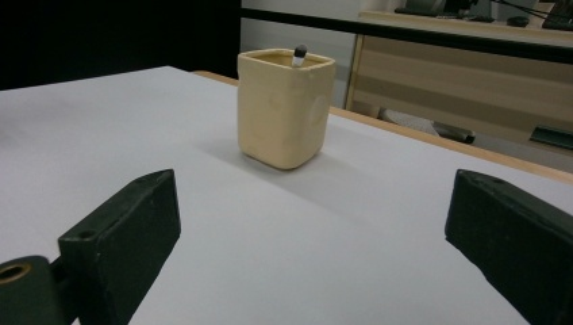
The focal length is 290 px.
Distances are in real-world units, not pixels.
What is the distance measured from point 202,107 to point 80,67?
69.6cm

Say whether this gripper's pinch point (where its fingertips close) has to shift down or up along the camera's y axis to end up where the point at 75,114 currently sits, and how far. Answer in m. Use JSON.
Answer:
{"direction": "up", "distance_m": 0.073}

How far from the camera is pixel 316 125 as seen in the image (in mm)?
313

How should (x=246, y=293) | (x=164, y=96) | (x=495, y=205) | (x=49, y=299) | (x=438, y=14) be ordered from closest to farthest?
(x=49, y=299)
(x=495, y=205)
(x=246, y=293)
(x=164, y=96)
(x=438, y=14)

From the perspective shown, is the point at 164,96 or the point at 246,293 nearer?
the point at 246,293

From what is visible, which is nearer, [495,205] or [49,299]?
[49,299]

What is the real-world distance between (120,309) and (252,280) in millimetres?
138

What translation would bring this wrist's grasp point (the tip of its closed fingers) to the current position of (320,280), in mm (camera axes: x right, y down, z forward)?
(15, 73, 84)

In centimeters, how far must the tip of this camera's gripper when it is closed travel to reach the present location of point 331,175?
20.9

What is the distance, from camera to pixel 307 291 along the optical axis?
0.188 meters

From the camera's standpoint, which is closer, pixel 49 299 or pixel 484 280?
pixel 49 299

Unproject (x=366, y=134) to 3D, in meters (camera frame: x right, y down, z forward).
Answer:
(0.116, -0.039, 0.422)

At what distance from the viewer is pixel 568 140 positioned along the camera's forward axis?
3.731 feet

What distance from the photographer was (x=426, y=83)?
1.351 metres

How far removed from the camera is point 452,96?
1313 mm

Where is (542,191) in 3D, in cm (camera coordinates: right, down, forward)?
(28.1, 3.2, 31.9)

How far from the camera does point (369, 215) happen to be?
26.1 cm

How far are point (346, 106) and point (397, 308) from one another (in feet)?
4.917

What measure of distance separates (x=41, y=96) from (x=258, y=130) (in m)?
0.390

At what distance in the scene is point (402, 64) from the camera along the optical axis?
1.377 metres

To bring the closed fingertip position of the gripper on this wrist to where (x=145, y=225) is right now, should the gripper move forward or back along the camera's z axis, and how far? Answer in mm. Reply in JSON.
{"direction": "back", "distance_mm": 40}

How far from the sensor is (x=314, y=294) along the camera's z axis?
18.7 centimetres

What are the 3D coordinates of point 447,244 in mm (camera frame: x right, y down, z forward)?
(131, 66, 236)

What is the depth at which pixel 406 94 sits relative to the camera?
1425 mm

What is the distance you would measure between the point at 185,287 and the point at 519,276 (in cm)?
17.4

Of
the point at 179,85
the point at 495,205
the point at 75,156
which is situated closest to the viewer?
the point at 495,205

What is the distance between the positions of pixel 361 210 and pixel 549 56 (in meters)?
0.953
